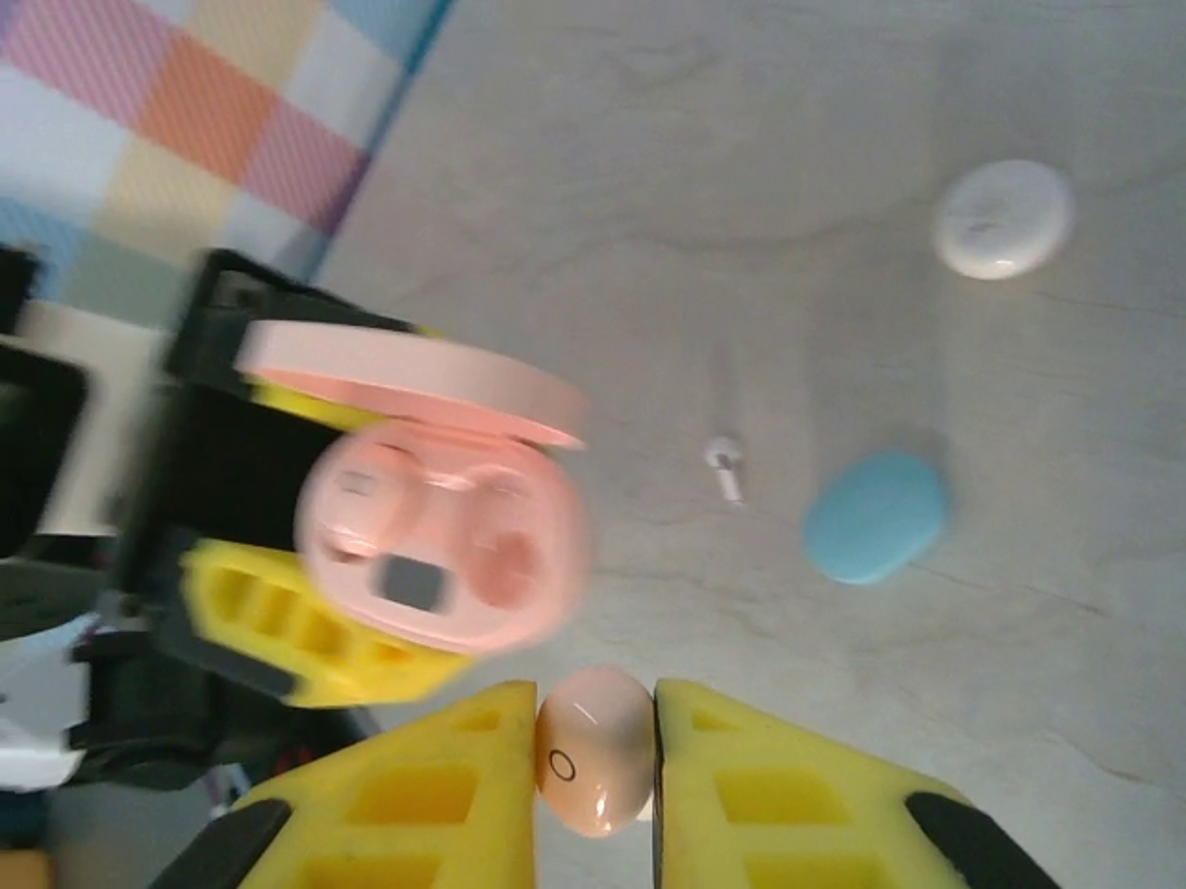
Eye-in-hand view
Q1. To get the light blue case at <875, 517> more centred, should the arm rotate the camera a bit left?
A1. no

Q2. To centre the light blue case at <875, 517> by extending the frame, which side should I extend, left or right?
A2. right

